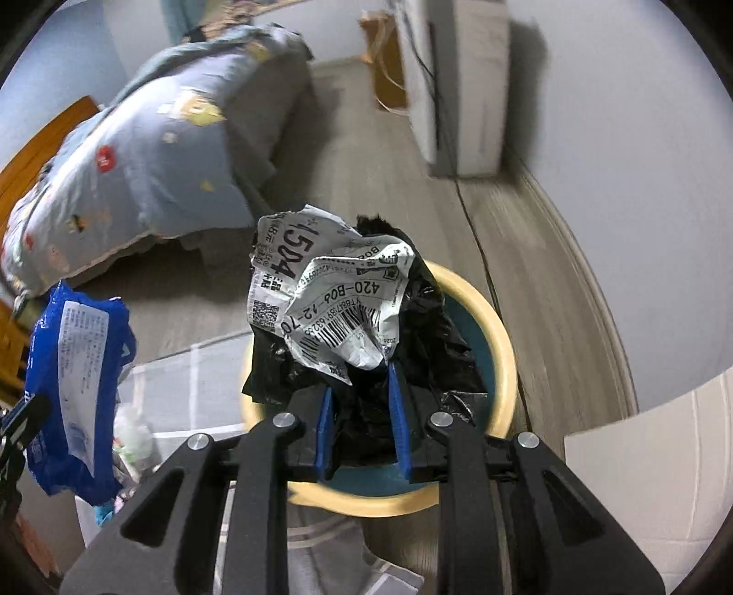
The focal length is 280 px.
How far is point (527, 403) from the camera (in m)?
0.42
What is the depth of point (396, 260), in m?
0.10
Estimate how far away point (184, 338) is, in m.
0.62
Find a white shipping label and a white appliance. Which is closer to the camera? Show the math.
White shipping label: pixel (326, 288), depth ≈ 9.9 cm
White appliance: pixel (469, 95), depth ≈ 54.6 cm
Comparison: 9.9 < 54.6
Answer: white shipping label
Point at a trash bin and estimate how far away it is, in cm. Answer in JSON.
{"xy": [357, 490], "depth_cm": 20.5}
